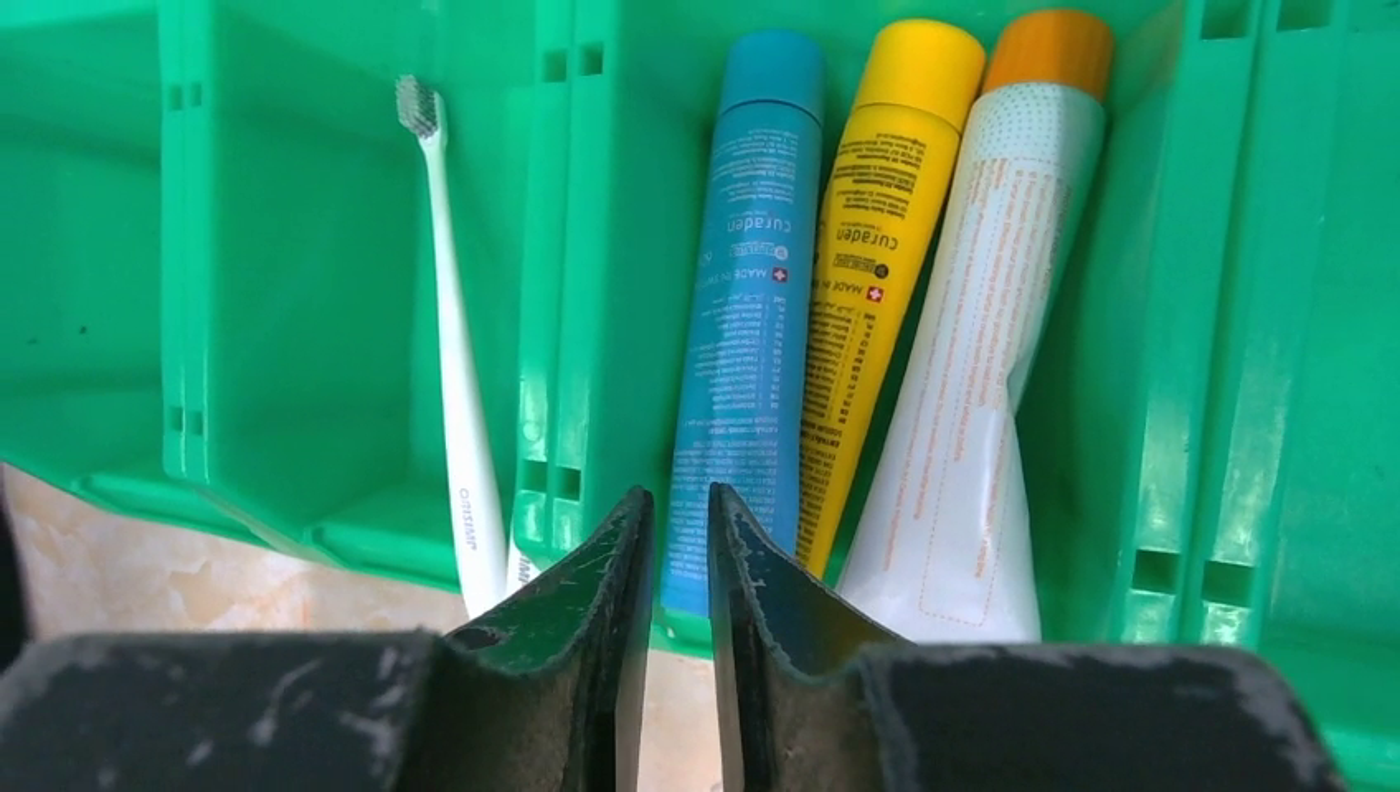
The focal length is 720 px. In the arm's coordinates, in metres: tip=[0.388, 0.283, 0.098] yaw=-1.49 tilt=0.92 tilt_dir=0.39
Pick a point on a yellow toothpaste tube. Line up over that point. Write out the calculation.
Yellow toothpaste tube: at (897, 152)
Going straight down, the gripper lands at: (681, 499)
Error right in the image ≈ 0.040 m
Error up in the image ≈ 0.079 m
Image right, in the arm's axes = (cos(yaw), sin(yaw)) = (cos(-1.49), sin(-1.49)) = (0.081, -0.997)
Image up, in the arm's axes = (-sin(yaw), cos(yaw)) = (0.997, 0.081)
Move = error right × image right + error up × image up = 0.040 × (0.081, -0.997) + 0.079 × (0.997, 0.081) = (0.082, -0.033) m
Goal = tip + move = (0.388, 0.283) + (0.082, -0.033) = (0.470, 0.250) m
Distance to move = √(0.082² + (-0.033)²) = 0.088 m
Lined up to begin with (within 0.02 m)? 0.088 ≥ 0.02, so no
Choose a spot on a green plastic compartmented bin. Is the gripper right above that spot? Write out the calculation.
Green plastic compartmented bin: at (220, 403)
Going straight down, the gripper lands at: (681, 499)
Error right in the image ≈ -0.141 m
Error up in the image ≈ 0.018 m
Image right, in the arm's axes = (cos(yaw), sin(yaw)) = (cos(-1.49), sin(-1.49)) = (0.081, -0.997)
Image up, in the arm's axes = (-sin(yaw), cos(yaw)) = (0.997, 0.081)
Move = error right × image right + error up × image up = -0.141 × (0.081, -0.997) + 0.018 × (0.997, 0.081) = (0.007, 0.142) m
Goal = tip + move = (0.388, 0.283) + (0.007, 0.142) = (0.395, 0.425) m
Distance to move = √(0.007² + 0.142²) = 0.142 m
Lined up (within 0.02 m)? 0.142 ≥ 0.02, so no
